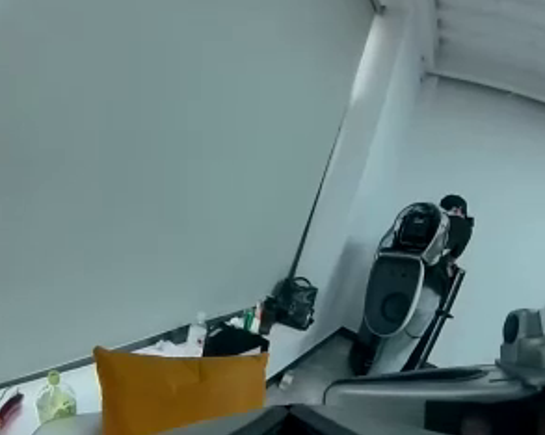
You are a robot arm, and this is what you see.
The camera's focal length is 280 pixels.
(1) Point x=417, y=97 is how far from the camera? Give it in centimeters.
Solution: Around 236.9 centimeters.
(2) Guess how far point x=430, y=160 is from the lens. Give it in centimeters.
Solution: It's 234.3 centimeters away.
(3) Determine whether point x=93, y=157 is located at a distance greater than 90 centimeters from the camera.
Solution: no
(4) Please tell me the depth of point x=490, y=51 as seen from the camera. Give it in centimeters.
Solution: It's roughly 191.9 centimeters from the lens.
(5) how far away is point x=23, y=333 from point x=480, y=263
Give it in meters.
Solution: Approximately 2.859 meters.
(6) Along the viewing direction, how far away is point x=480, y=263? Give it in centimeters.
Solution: 204.8 centimeters, roughly.
